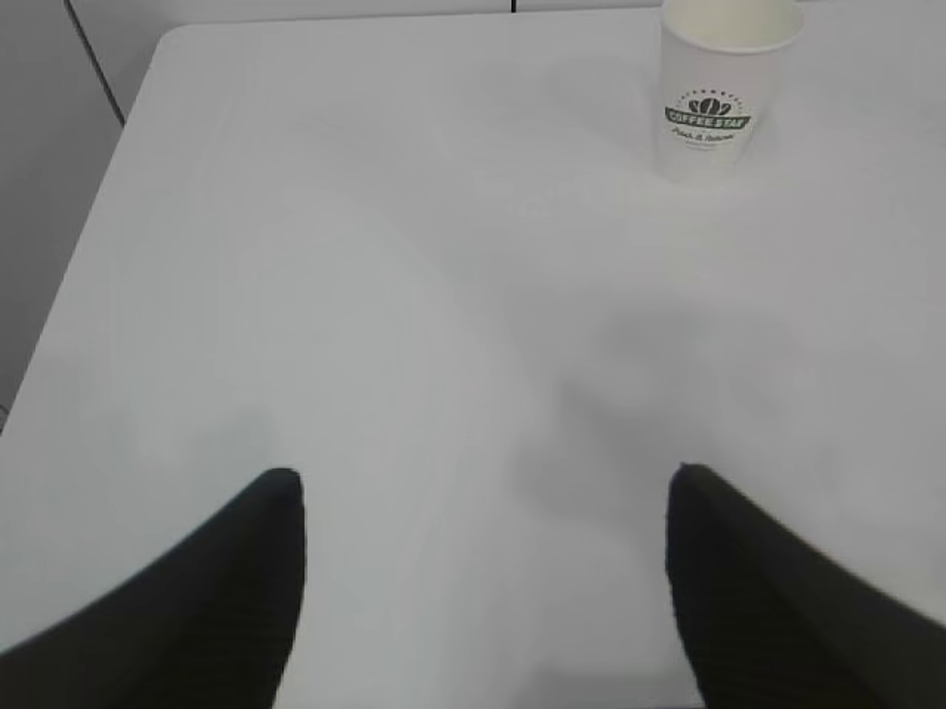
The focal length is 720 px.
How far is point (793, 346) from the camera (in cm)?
43.7
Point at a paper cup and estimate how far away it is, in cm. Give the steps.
Position in the image: (717, 114)
Edges: (661, 89), (775, 92)
Span in the image = √((775 − 661)² + (92 − 89)²) = 114 px
Real span ≈ 7.1 cm
Depth = focal length × real span ÷ span in the image = 720 × 7.1 ÷ 114 = 44.8 cm
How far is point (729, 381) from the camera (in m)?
0.422
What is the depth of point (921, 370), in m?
0.426
